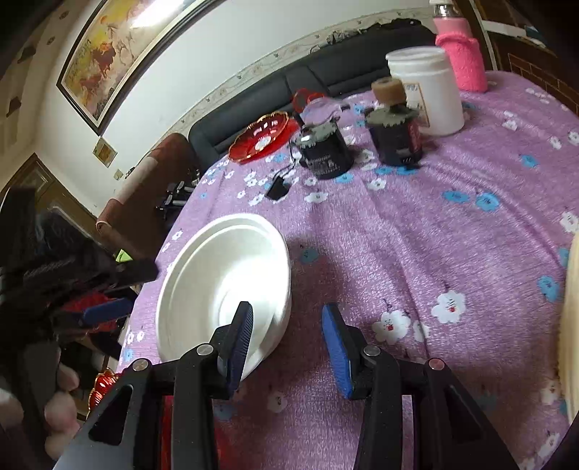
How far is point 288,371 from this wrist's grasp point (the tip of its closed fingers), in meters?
0.06

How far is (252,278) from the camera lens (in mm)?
193

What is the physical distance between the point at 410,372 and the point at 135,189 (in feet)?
4.78

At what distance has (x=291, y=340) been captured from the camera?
164mm

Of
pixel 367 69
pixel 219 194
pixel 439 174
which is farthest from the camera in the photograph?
pixel 367 69

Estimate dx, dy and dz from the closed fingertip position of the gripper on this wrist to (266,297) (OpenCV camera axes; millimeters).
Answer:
(-17, 2, 48)

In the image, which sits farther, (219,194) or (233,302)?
(219,194)

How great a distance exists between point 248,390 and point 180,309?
0.10 metres

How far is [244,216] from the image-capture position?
7.26 inches

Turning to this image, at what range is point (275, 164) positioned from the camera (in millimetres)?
358

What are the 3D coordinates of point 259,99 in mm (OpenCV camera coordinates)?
(-155, -887, 1085)

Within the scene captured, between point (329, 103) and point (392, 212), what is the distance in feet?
0.55

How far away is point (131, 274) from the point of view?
127 millimetres

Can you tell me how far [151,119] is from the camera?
1.38m

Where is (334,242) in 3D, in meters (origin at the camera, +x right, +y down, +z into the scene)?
(0.043, -0.006, 0.197)

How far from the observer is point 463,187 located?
0.487ft

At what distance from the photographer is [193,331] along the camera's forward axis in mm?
195

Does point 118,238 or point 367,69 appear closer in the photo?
point 367,69

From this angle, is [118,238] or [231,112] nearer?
[118,238]

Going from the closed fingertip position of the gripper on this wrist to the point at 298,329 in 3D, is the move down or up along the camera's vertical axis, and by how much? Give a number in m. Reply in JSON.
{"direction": "down", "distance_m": 0.026}

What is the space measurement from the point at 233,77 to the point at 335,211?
1523 millimetres

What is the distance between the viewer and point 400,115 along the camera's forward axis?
0.17 m

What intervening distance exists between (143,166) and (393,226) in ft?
5.03

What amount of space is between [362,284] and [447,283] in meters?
0.07

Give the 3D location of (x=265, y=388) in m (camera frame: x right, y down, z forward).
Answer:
(-0.016, 0.108, 0.149)

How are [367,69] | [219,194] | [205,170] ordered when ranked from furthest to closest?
1. [205,170]
2. [367,69]
3. [219,194]

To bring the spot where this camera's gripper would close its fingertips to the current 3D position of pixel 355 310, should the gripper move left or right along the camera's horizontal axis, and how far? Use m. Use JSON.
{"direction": "right", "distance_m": 0.049}
